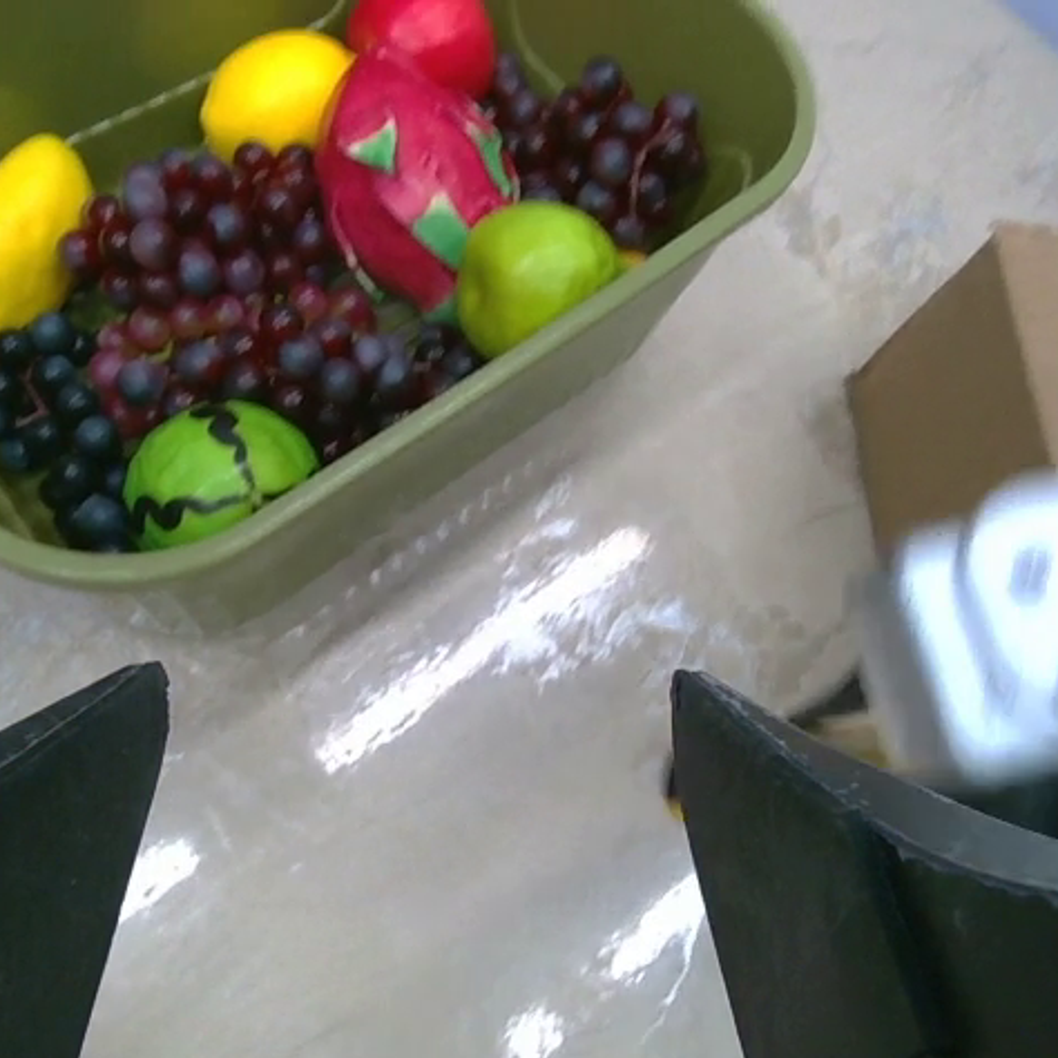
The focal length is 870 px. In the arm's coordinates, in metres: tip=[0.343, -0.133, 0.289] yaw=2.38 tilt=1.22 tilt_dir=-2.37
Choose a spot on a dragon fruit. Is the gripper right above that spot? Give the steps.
Dragon fruit: pixel (411, 161)
Where the gripper would land: (376, 815)
Offset right in the picture ≈ 0.004 m
Offset up in the picture ≈ 0.270 m
Picture right, in the arm's axes = (cos(yaw), sin(yaw)) = (cos(2.38), sin(2.38)) = (-0.724, 0.690)
Picture up, in the arm's axes = (-sin(yaw), cos(yaw)) = (-0.690, -0.724)
Move = offset right * picture right + offset up * picture up = 0.004 * (-0.724, 0.690) + 0.270 * (-0.690, -0.724) = (-0.189, -0.193) m
New position = tip + move = (0.343, -0.133) + (-0.189, -0.193) = (0.154, -0.326) m
Distance to move = sqrt((-0.189)^2 + (-0.193)^2) = 0.270 m
Lined up (within 0.02 m)? 0.270 >= 0.02, so no
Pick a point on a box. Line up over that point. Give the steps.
Box: pixel (1025, 369)
Where the gripper would land: (376, 815)
Offset right in the picture ≈ 0.264 m
Offset up in the picture ≈ 0.170 m
Picture right, in the arm's axes = (cos(yaw), sin(yaw)) = (cos(2.38), sin(2.38)) = (-0.724, 0.690)
Picture up, in the arm's axes = (-sin(yaw), cos(yaw)) = (-0.690, -0.724)
Move = offset right * picture right + offset up * picture up = 0.264 * (-0.724, 0.690) + 0.170 * (-0.690, -0.724) = (-0.308, 0.059) m
New position = tip + move = (0.343, -0.133) + (-0.308, 0.059) = (0.035, -0.074) m
Distance to move = sqrt((-0.308)^2 + 0.059^2) = 0.314 m
Lined up to begin with (within 0.02 m)? 0.314 >= 0.02, so no
